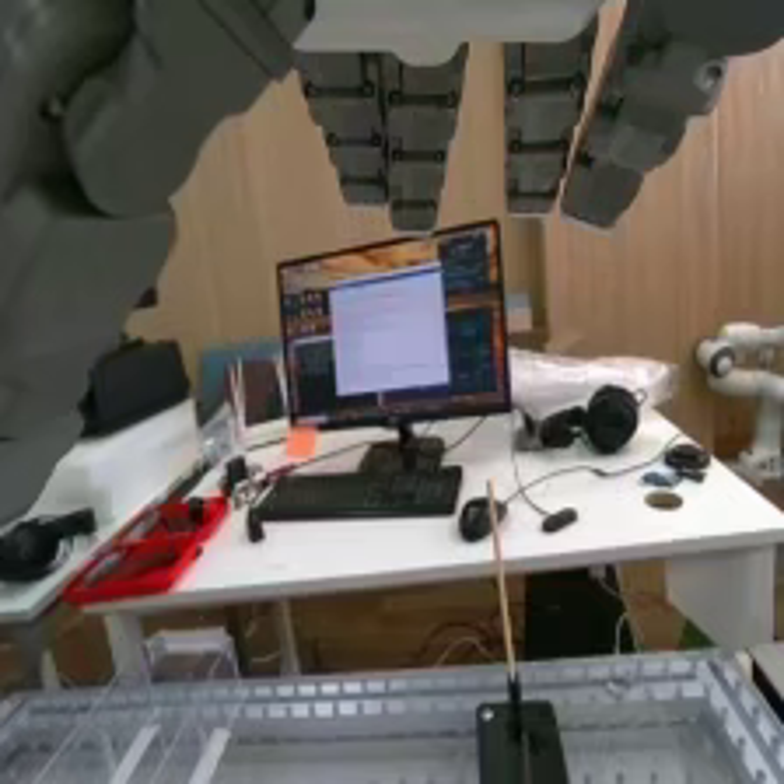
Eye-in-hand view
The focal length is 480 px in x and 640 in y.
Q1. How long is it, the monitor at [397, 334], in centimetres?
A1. 50.7 cm

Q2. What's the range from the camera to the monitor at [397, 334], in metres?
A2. 1.089 m

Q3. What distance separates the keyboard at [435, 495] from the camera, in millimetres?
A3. 931 mm

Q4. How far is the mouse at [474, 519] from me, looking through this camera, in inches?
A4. 31.8 in

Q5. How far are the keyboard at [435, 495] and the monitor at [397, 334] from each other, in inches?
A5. 12.0 in

